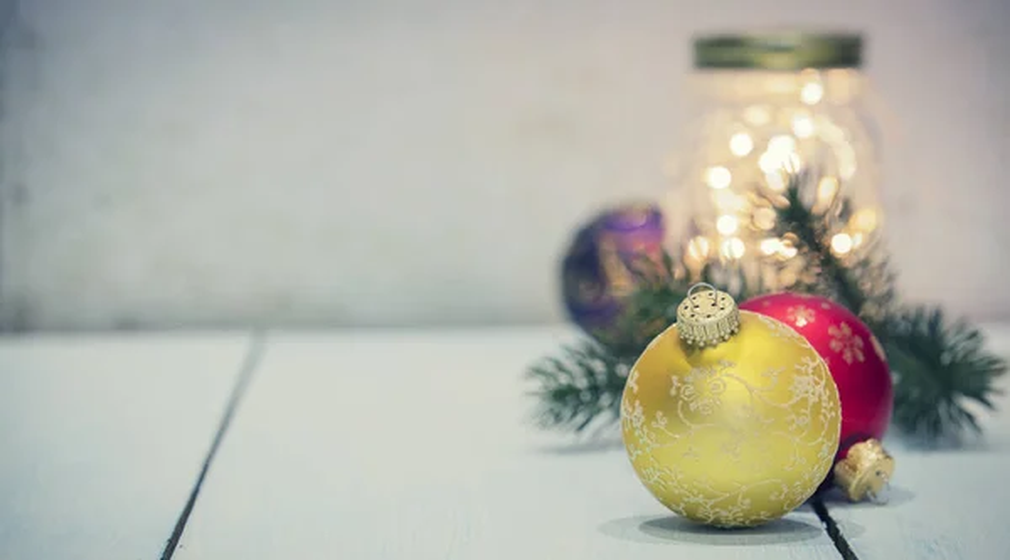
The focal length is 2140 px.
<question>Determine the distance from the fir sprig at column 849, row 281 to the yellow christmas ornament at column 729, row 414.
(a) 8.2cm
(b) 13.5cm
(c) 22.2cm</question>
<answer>(b)</answer>
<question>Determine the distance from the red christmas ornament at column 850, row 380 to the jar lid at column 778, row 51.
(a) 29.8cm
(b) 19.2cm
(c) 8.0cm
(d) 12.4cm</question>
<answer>(b)</answer>
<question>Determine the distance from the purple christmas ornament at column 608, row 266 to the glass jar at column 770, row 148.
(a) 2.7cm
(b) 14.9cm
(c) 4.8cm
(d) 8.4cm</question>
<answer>(d)</answer>
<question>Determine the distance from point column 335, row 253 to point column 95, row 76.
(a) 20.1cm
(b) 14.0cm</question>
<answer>(b)</answer>
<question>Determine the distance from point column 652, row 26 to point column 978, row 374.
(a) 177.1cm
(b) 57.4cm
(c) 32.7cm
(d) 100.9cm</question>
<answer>(c)</answer>
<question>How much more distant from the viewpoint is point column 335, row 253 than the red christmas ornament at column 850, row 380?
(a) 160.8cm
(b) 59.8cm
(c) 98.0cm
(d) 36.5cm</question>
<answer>(d)</answer>
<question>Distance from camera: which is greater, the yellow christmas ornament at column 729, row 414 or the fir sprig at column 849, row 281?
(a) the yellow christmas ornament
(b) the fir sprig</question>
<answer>(b)</answer>
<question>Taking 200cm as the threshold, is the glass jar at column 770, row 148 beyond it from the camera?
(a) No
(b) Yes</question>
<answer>(a)</answer>
